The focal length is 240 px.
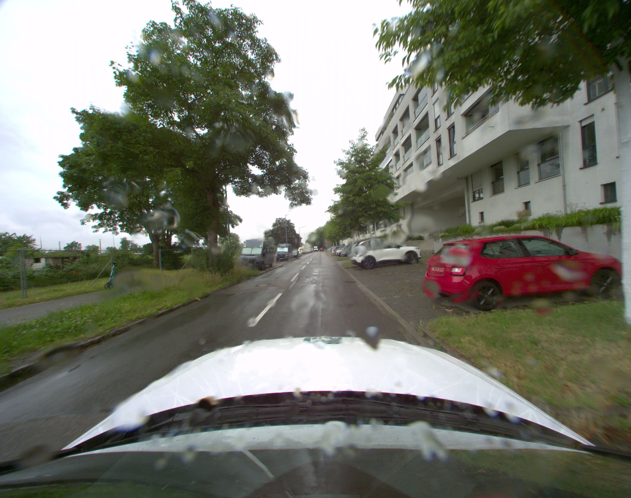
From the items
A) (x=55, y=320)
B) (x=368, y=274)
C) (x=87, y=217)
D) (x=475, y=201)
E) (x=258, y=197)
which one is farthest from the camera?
(x=87, y=217)

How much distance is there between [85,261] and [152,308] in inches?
969

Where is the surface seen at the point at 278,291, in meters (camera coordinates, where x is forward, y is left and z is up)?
(8.67, 1.52, -1.58)

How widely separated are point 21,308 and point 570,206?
23200mm

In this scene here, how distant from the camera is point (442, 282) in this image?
207 inches

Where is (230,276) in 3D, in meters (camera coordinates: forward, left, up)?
(12.56, 4.73, -1.50)

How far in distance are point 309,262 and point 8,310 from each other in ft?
64.6

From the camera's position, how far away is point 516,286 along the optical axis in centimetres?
485

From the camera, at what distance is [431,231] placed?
103ft

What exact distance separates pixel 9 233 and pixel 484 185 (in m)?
95.1

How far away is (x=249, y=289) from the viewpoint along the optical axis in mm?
9580

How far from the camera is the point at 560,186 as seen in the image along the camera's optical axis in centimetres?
1263

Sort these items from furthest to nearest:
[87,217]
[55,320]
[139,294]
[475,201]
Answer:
[87,217] > [475,201] > [139,294] > [55,320]

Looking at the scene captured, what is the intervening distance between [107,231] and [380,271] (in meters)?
31.5

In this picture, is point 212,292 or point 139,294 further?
point 212,292

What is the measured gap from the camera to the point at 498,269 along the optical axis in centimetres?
486

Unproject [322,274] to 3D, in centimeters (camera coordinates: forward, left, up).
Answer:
(1302, -13, -149)

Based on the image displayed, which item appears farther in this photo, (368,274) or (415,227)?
(415,227)

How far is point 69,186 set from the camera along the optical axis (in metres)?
21.4

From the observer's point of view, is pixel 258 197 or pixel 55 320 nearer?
pixel 55 320

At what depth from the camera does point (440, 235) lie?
19.7 metres

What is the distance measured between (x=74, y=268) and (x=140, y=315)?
16967 millimetres

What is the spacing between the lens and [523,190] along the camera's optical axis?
14911mm
